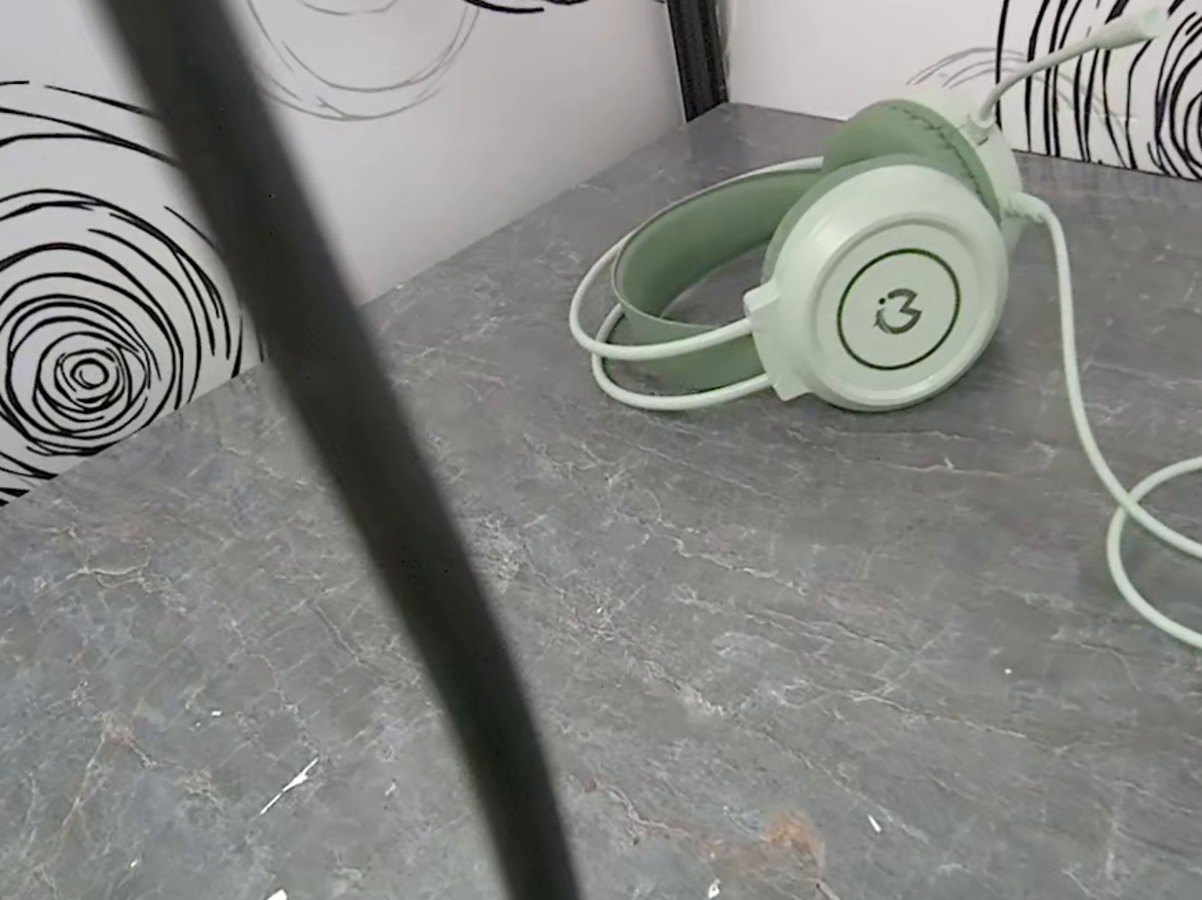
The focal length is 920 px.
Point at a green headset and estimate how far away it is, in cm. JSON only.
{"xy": [877, 223], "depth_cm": 36.6}
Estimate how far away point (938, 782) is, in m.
0.29
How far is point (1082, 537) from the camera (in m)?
0.34
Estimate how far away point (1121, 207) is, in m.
0.51
